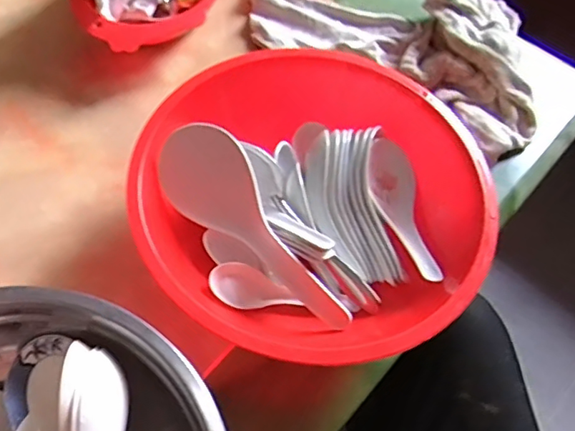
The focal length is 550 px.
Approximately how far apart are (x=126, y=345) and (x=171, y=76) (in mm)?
281

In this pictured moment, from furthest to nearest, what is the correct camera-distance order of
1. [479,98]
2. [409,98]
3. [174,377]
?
[479,98] → [409,98] → [174,377]

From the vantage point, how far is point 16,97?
1.631 feet

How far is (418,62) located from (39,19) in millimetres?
365

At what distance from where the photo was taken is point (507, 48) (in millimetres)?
536

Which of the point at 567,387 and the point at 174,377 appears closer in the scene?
the point at 174,377

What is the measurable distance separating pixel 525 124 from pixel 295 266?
274 millimetres

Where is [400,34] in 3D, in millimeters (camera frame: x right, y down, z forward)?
(104, -170, 564)

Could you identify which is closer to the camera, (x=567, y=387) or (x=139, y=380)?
(x=139, y=380)

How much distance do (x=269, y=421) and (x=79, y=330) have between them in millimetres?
153

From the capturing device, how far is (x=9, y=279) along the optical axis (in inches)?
15.99

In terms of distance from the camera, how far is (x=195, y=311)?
0.337m

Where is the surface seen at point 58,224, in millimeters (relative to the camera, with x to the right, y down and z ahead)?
(-189, 7, 438)

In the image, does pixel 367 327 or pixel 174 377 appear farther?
pixel 367 327

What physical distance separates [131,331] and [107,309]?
2.1cm

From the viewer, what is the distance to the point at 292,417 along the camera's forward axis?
1.297ft

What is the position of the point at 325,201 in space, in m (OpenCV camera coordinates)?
(0.028, -0.010, 0.432)

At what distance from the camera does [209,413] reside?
12.37 inches

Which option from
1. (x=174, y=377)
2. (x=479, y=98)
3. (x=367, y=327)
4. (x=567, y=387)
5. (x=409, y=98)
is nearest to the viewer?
(x=174, y=377)

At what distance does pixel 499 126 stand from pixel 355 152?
0.148 meters

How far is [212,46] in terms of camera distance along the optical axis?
0.550 metres

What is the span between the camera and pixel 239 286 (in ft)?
1.347

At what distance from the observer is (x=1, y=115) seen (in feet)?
1.584
